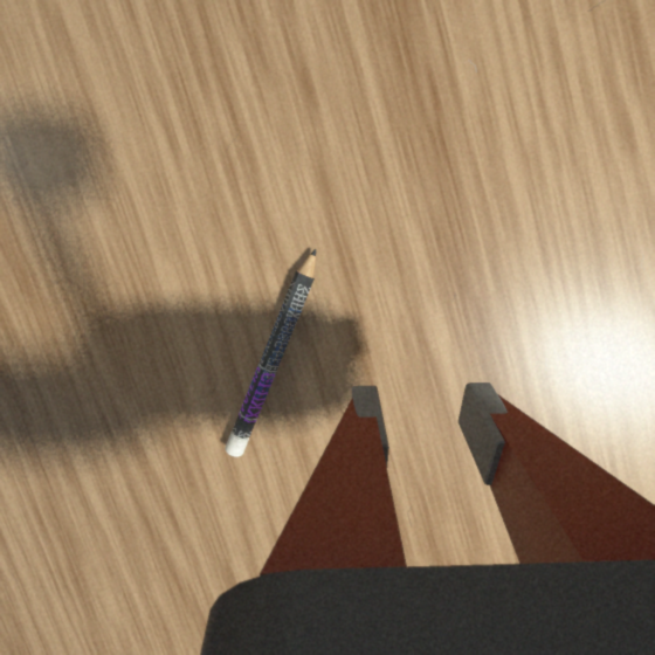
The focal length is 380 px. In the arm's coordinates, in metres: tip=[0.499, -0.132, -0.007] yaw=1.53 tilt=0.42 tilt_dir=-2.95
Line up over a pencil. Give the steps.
Pencil: pixel (271, 356)
Going straight down, the gripper lands at: (400, 362)
Gap right in the picture: about -0.069 m
Gap up in the picture: about 0.006 m
Picture right, in the arm's axes = (cos(yaw), sin(yaw)) = (cos(1.53), sin(1.53)) = (0.041, 0.999)
Picture up, in the arm's axes = (-sin(yaw), cos(yaw)) = (-0.999, 0.041)
Move = gap right * picture right + gap up * picture up = -0.069 * (0.041, 0.999) + 0.006 * (-0.999, 0.041) = (-0.009, -0.069) m
New position = tip + move = (0.499, -0.132) + (-0.009, -0.069) = (0.490, -0.201) m
Distance to move = sqrt((-0.009)^2 + (-0.069)^2) = 0.070 m
Already lined up (within 0.02 m)? 0.070 >= 0.02, so no
